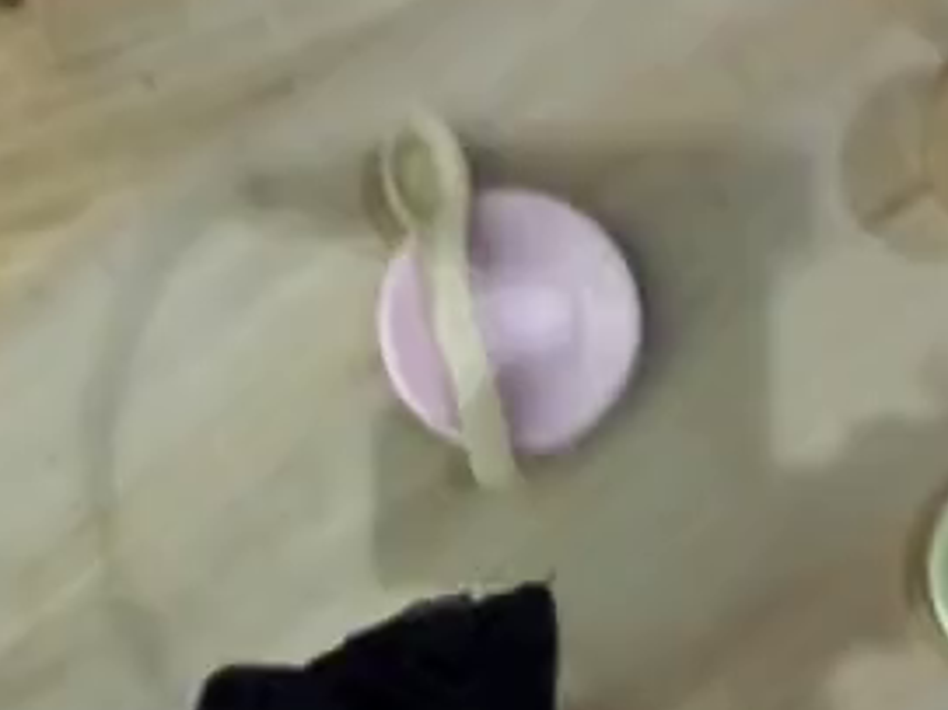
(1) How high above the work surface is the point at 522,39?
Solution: 0.0 inches.
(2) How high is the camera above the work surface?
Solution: 15.9 inches.
